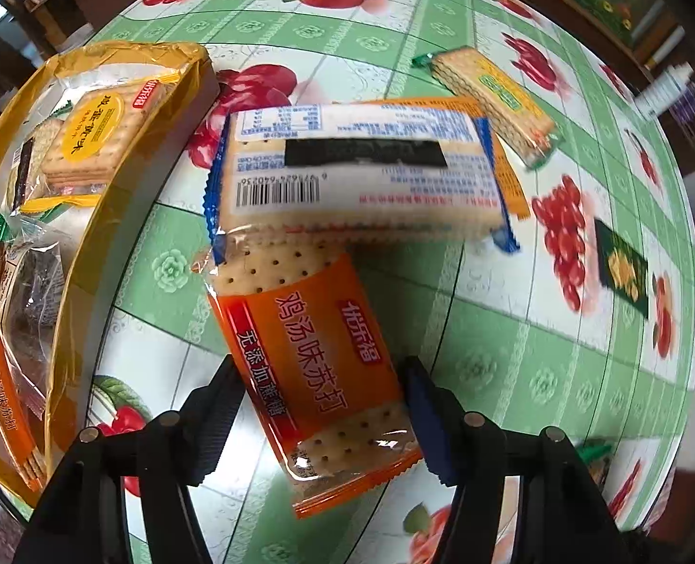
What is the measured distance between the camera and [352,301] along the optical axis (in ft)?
0.34

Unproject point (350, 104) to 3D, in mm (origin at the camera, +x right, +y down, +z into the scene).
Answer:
(2, -69, 101)

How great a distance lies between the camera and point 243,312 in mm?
101

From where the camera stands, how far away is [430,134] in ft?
0.33

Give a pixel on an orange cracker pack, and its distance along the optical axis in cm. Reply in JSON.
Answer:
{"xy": [317, 349], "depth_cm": 10.0}

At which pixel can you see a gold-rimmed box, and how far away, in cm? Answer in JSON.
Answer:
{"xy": [95, 238], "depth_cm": 8.7}

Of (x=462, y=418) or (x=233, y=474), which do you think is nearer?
(x=462, y=418)

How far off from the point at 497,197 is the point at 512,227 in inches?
2.17

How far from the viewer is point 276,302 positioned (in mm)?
102

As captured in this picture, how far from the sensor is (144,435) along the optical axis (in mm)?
58

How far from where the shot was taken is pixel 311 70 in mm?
149

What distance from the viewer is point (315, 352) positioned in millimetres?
99

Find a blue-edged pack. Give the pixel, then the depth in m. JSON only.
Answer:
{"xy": [360, 175], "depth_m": 0.096}

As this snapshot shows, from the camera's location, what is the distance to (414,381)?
0.10 m

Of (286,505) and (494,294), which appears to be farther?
(494,294)

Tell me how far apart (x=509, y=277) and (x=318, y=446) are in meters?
0.12

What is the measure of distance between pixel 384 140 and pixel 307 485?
130 mm

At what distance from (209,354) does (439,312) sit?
10.4cm

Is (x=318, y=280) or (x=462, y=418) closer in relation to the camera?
(x=462, y=418)

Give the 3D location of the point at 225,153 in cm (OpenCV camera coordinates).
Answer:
(-4.4, -4.8, 9.5)
